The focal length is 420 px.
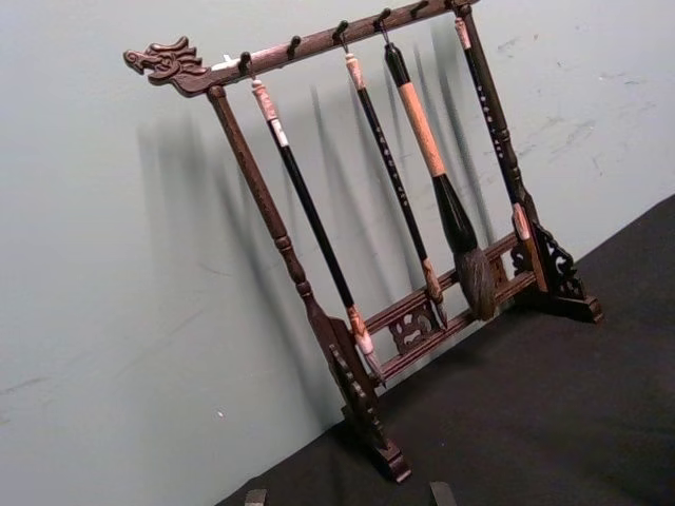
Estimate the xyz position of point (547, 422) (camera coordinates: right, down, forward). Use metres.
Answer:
(0.194, 0.163, 0.382)

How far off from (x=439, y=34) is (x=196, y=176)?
0.335 m

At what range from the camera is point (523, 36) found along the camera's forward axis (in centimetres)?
53.9

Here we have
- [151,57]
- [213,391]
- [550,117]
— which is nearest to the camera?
[151,57]

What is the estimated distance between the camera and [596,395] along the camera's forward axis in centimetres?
38.8

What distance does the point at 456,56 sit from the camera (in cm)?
51.3

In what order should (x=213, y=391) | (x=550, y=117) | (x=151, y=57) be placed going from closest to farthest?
1. (x=151, y=57)
2. (x=213, y=391)
3. (x=550, y=117)

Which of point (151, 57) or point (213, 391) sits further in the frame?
point (213, 391)

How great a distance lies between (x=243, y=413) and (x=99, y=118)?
31.6 cm

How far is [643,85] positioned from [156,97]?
2.255 ft

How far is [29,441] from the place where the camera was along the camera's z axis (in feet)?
1.166

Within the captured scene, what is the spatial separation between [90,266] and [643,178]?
0.760m

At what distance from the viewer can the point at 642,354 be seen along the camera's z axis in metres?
0.408

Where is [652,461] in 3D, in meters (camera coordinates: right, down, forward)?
(0.248, 0.170, 0.326)

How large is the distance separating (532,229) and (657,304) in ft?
0.533

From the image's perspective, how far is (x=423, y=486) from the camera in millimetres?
368

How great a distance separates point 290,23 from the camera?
0.441 m

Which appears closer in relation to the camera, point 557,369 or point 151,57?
point 151,57

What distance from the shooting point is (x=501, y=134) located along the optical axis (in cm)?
42.5

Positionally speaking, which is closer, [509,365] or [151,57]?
[151,57]

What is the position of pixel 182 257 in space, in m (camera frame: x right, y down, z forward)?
(-0.151, 0.011, 0.400)

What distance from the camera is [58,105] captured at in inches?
14.34

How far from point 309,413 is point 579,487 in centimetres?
25.8
